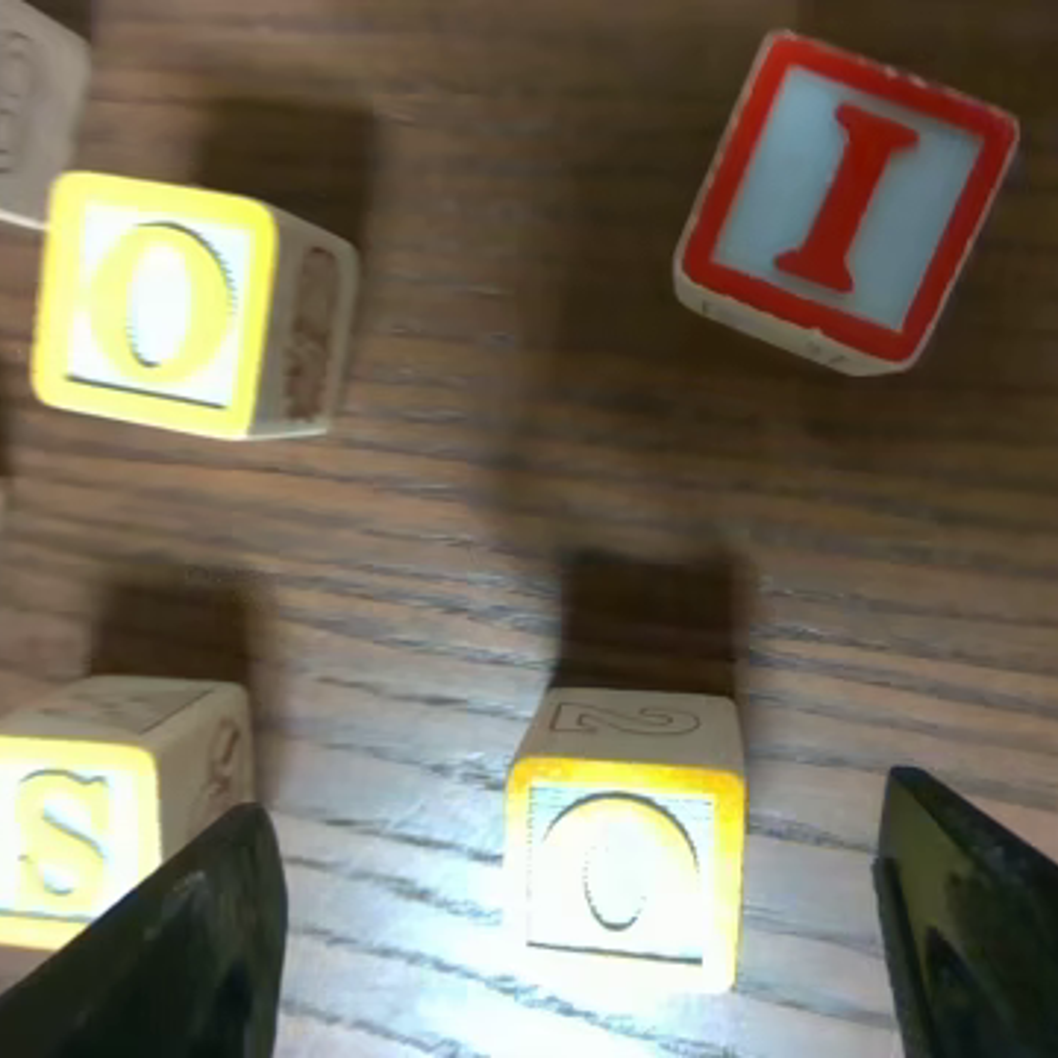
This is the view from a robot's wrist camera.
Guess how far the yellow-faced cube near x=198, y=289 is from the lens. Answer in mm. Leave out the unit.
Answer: 116
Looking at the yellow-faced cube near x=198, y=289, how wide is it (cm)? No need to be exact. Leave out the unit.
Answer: 4
